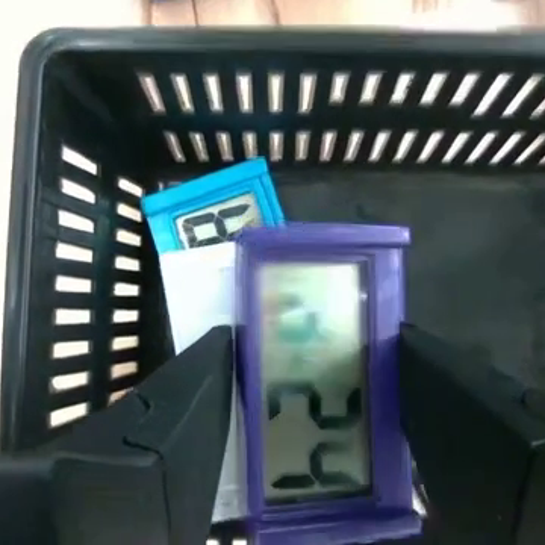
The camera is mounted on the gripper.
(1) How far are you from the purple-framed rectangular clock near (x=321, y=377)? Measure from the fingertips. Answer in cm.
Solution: 0.9
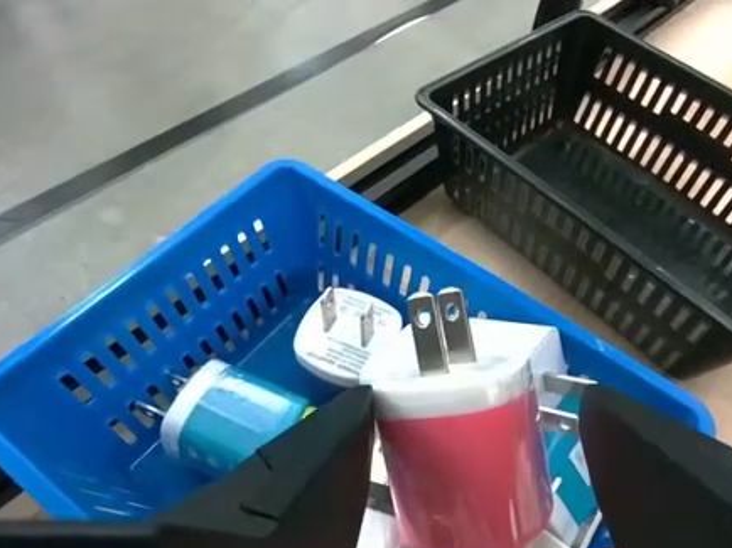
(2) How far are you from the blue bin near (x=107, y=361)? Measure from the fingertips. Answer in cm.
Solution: 10.7
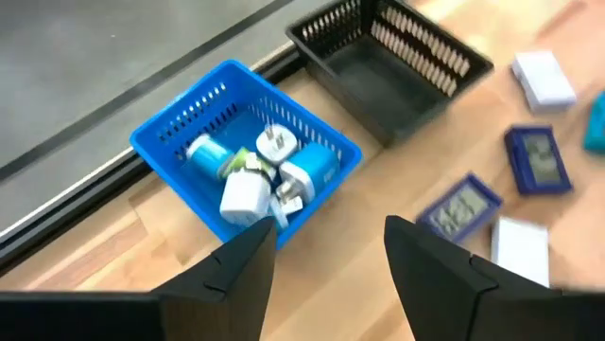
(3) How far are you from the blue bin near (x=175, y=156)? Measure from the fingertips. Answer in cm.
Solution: 21.1
